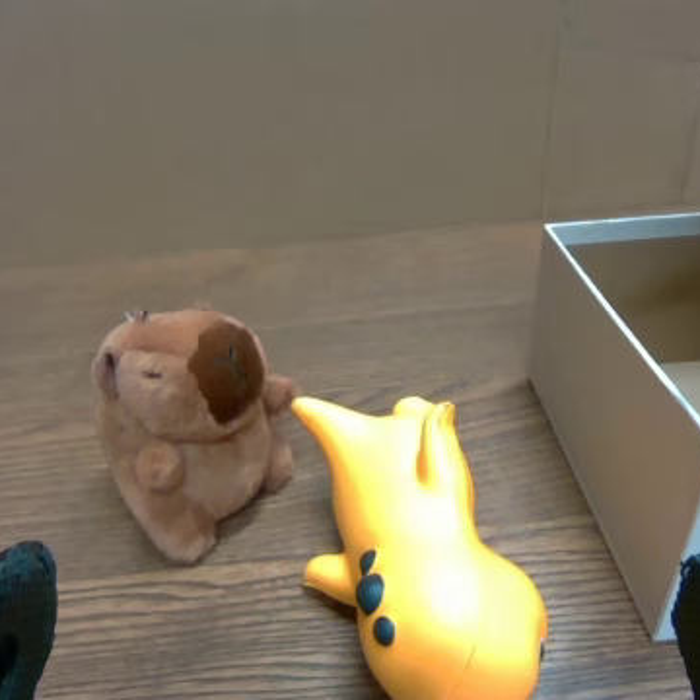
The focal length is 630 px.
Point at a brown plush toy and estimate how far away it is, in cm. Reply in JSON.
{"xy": [195, 399], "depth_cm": 25.8}
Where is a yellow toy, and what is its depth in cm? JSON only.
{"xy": [444, 599], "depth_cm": 20.1}
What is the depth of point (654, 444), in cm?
23.6
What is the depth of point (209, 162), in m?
0.554
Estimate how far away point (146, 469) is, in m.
0.266
